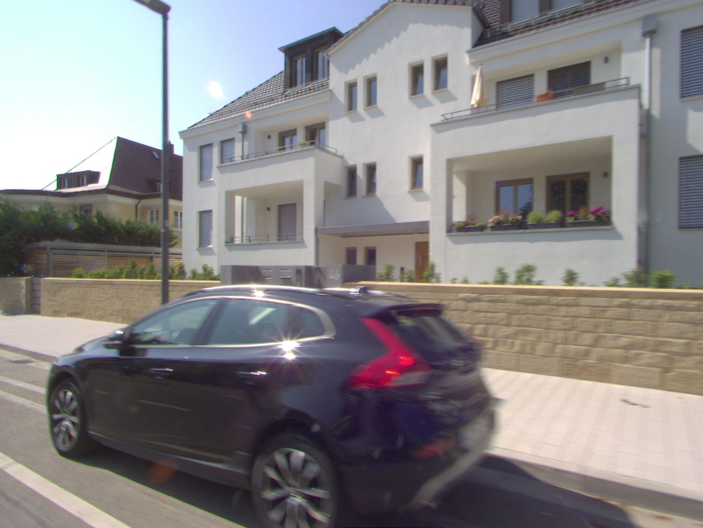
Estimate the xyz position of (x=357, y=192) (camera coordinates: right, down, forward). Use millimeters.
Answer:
(241, -2453, 15444)

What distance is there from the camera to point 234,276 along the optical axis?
10361 mm

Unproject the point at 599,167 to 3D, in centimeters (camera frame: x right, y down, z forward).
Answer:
(677, -254, 1141)

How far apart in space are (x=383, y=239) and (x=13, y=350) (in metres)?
10.1

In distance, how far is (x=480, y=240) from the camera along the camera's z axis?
1128 centimetres

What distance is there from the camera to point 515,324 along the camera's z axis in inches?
253

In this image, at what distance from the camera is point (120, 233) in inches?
878

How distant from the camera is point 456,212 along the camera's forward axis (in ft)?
43.4

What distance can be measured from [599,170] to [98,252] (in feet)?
70.4

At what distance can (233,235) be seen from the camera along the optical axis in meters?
17.6

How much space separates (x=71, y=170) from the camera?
36.8 m

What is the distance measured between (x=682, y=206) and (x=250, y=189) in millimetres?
13976

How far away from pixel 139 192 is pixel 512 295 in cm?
3310

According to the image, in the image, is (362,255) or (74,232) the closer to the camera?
(362,255)

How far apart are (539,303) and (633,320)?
1220 mm

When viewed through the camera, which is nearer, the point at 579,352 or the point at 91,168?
the point at 579,352

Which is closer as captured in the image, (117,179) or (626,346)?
(626,346)

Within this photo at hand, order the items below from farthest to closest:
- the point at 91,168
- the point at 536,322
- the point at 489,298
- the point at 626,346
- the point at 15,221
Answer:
the point at 91,168
the point at 15,221
the point at 489,298
the point at 536,322
the point at 626,346

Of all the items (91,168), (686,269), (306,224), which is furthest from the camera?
(91,168)

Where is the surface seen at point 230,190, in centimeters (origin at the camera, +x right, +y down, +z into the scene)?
(-473, -277, 1739)

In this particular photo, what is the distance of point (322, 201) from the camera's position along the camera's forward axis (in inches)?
589

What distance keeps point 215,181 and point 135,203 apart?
54.7 ft

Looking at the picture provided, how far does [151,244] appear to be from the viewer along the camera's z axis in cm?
2396
